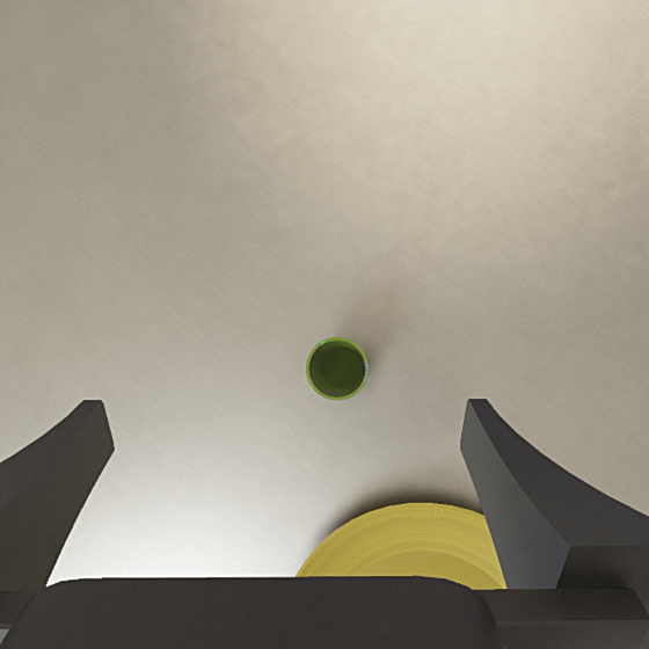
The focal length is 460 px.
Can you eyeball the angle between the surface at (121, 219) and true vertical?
90°

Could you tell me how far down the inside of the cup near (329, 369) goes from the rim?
0.042 m

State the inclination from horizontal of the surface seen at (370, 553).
19°

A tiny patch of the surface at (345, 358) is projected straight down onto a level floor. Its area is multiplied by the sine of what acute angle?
90°

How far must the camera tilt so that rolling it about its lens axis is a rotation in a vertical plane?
81°

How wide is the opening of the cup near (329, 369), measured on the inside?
0.046 m

